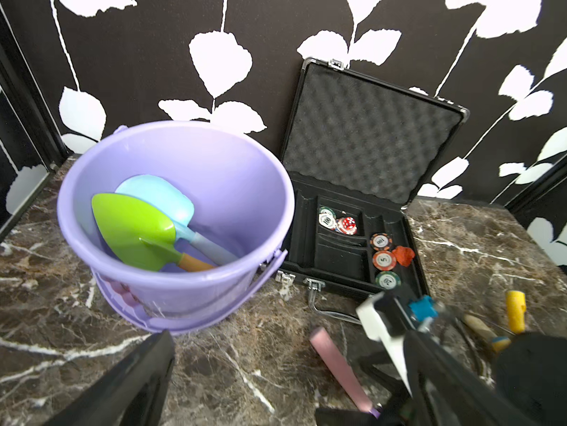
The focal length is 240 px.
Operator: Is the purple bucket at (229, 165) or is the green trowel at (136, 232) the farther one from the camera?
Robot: The purple bucket.
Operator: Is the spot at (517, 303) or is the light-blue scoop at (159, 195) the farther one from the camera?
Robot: The spot at (517, 303).
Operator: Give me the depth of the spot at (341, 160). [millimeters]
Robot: 485mm.
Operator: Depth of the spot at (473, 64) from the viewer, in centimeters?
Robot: 43.6cm.
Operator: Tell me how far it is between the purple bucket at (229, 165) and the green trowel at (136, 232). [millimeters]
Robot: 134mm.
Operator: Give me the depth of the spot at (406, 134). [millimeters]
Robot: 443mm.
